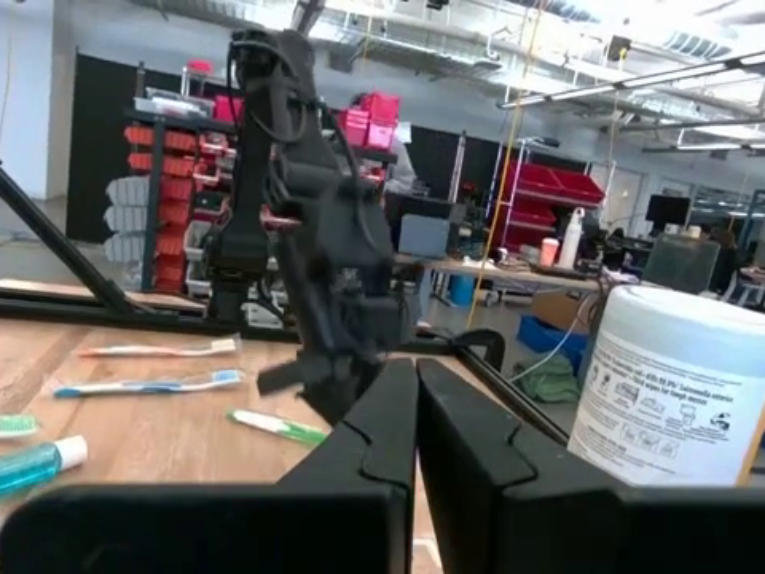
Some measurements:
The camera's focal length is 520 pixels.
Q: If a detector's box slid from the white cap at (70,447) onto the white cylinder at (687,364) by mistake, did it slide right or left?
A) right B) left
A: A) right
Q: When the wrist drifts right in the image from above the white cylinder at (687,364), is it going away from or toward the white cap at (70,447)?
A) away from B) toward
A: A) away from
